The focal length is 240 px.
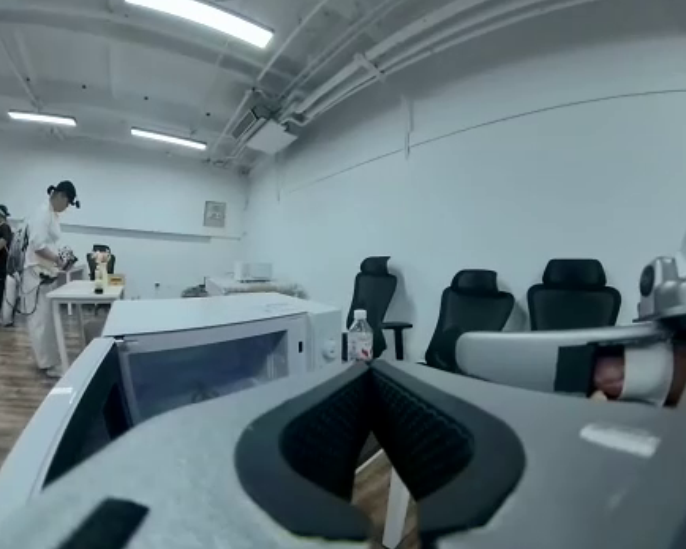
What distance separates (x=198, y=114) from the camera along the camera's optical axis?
3.12m

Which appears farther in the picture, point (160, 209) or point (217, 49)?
point (160, 209)

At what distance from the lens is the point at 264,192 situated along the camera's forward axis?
13.709 ft

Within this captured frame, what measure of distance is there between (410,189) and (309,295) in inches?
70.06

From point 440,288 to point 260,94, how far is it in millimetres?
2985

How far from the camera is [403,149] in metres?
1.96

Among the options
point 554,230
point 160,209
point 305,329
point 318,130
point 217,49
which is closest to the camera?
point 305,329

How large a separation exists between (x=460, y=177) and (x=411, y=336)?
131.2 cm

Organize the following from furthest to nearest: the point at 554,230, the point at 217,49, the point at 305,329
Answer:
the point at 217,49 > the point at 554,230 > the point at 305,329

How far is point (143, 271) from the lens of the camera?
372.1cm

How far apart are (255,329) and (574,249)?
5.412ft

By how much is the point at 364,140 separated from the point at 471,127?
3.939 ft

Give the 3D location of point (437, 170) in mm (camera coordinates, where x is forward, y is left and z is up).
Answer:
(1722, -759, 839)

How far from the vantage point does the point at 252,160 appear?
4567 millimetres

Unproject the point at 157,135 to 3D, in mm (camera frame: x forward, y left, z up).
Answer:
(2823, 2927, 2059)

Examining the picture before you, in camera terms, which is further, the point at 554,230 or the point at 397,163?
the point at 397,163

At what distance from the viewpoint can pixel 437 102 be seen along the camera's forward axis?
1.68 m

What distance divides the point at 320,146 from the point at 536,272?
2872mm

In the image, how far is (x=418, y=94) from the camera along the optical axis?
1.82 metres

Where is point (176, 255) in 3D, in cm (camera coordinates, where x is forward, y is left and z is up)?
(412.8, 322.3, 30.3)

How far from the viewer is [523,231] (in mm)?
1265

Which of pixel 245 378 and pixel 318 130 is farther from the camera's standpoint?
pixel 318 130

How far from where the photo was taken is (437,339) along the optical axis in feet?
4.98
